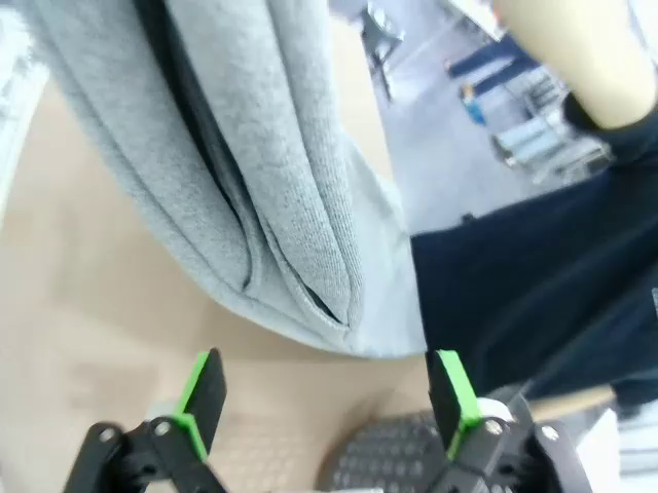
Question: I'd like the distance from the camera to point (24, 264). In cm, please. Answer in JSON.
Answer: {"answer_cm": 29.1}

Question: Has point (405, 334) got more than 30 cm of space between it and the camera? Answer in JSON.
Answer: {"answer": true}

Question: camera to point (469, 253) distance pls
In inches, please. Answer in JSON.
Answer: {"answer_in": 22.0}

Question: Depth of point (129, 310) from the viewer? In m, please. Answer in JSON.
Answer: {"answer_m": 0.347}

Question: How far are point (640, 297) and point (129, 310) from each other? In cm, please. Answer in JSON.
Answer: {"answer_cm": 60.0}

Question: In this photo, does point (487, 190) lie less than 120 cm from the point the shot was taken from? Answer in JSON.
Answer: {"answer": false}

